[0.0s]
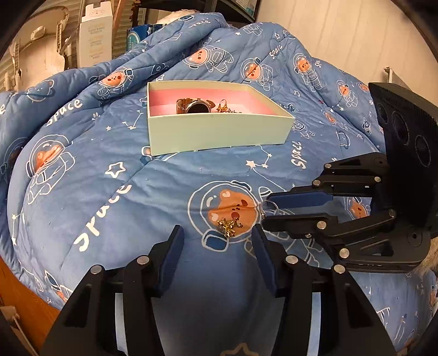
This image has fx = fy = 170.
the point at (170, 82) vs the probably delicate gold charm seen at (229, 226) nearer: The probably delicate gold charm seen at (229, 226)
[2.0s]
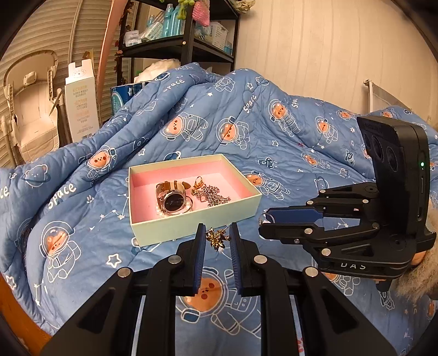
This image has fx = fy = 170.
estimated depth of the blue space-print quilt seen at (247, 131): 46.0 centimetres
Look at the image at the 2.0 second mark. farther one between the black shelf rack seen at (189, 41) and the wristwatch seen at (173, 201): The black shelf rack
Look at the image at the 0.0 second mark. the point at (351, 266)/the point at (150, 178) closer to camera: The point at (351, 266)
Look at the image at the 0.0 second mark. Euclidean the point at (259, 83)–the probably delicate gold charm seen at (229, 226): 39.7 centimetres
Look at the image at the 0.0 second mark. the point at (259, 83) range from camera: 37.3 centimetres
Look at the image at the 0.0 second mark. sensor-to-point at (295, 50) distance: 35.2 centimetres
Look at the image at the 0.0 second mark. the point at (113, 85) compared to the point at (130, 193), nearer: The point at (130, 193)
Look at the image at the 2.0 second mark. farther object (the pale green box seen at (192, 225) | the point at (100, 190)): The point at (100, 190)
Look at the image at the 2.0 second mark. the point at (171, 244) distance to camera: 21.9 centimetres
